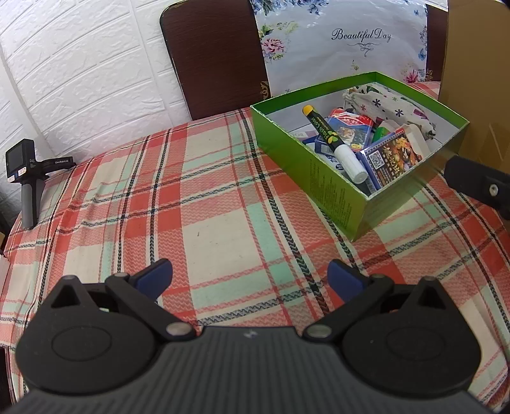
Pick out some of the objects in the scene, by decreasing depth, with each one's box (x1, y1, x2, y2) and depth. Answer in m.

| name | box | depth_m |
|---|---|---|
| white floral bag | [250, 0, 427, 96] | 0.388 |
| dark brown chair | [160, 0, 448, 120] | 0.381 |
| red and blue card pack | [315, 108, 373, 153] | 0.263 |
| white patterned pouch | [343, 83, 436, 139] | 0.256 |
| green box | [251, 72, 469, 240] | 0.199 |

